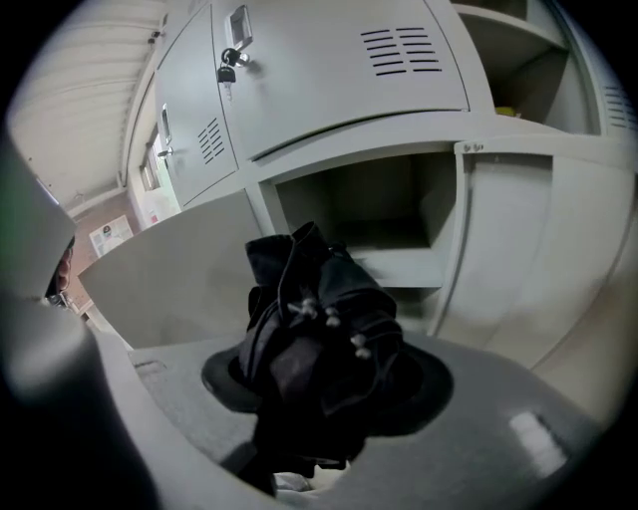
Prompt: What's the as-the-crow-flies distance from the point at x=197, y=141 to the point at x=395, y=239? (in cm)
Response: ~50.2 cm

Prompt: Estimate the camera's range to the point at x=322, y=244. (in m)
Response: ~0.106 m

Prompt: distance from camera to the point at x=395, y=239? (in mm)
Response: ~390 mm

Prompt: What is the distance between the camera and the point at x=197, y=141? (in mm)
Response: ~192 mm

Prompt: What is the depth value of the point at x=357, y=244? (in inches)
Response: ~16.7 in

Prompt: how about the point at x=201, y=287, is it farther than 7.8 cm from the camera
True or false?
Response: true

